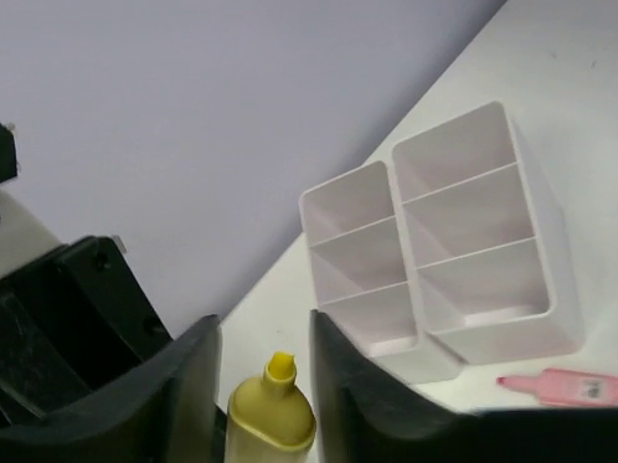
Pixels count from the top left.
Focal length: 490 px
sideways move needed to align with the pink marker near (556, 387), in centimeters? For the pink marker near (556, 387): 19.9 cm right.
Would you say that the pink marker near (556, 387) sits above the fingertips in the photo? No.
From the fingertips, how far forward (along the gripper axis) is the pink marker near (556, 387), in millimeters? Looks like 70 mm.
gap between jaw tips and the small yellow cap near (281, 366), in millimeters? I estimate 38 mm.
